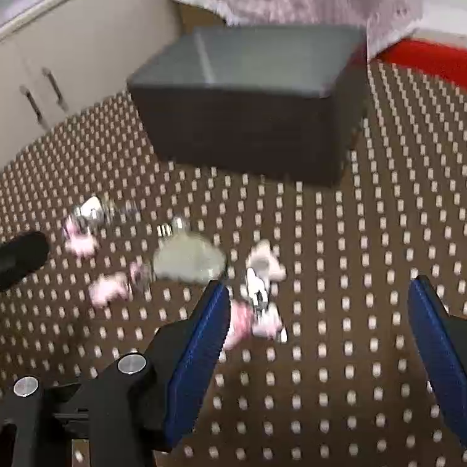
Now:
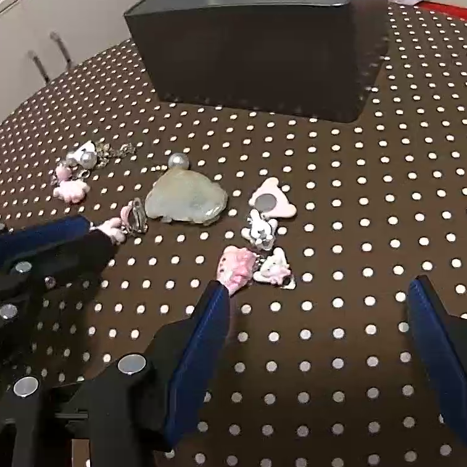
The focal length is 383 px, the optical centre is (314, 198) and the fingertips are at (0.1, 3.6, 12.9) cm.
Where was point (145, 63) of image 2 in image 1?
[143, 122]
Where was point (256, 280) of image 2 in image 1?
[254, 334]
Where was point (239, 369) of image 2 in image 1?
[242, 405]
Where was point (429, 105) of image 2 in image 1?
[402, 167]
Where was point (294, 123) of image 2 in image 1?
[282, 189]
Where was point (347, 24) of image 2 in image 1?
[328, 103]
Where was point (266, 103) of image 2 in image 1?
[257, 169]
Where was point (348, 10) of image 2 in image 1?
[330, 93]
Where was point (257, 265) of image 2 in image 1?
[255, 320]
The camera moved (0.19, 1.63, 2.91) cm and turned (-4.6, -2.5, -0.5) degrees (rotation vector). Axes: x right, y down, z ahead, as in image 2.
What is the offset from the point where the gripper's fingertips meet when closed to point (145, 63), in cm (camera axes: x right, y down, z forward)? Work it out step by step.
In image 1: (143, 122)
Lens distortion: too large to triangulate
Depth by eye ≈ 22.1 cm
Right of the camera ≈ -11.0 cm
Down from the camera ≈ -8.8 cm
Offset = (right, down, depth) − fingertips = (-11.0, -8.8, 22.1) − (0.1, 3.6, 12.9) = (-11.1, -12.4, 9.2) cm
Between the fingers? no
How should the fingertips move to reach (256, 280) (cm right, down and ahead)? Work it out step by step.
In image 1: (254, 334)
Lens distortion: too large to triangulate
Depth by eye ≈ 14.9 cm
Right of the camera = (x − centre x) × depth / focal length = (256 − 314) × 14.9 / 383 = -2.3 cm
Down from the camera = (y − centre y) × depth / focal length = (280 − 198) × 14.9 / 383 = 3.2 cm
Offset = (right, down, depth) − fingertips = (-2.3, 3.2, 14.9) − (0.1, 3.6, 12.9) = (-2.4, -0.4, 2.0) cm
Between the fingers? no
